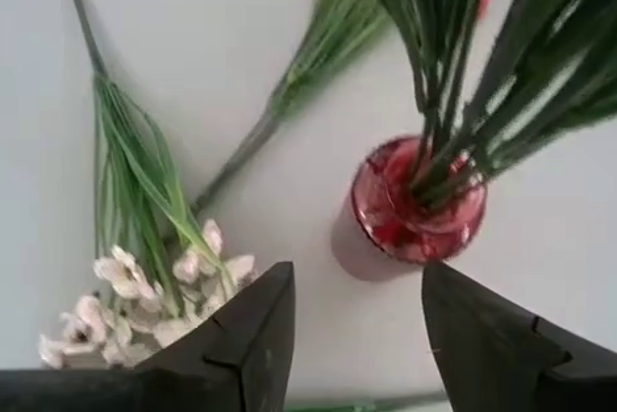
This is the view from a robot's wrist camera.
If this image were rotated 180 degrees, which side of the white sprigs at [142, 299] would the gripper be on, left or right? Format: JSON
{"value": "left"}
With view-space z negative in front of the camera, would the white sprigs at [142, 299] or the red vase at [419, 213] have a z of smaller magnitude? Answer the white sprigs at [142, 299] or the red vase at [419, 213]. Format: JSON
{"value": "the red vase"}
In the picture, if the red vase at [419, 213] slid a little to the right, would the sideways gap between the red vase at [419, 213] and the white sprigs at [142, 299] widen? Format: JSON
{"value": "yes"}
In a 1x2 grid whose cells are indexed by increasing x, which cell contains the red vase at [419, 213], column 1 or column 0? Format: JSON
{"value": "column 1"}
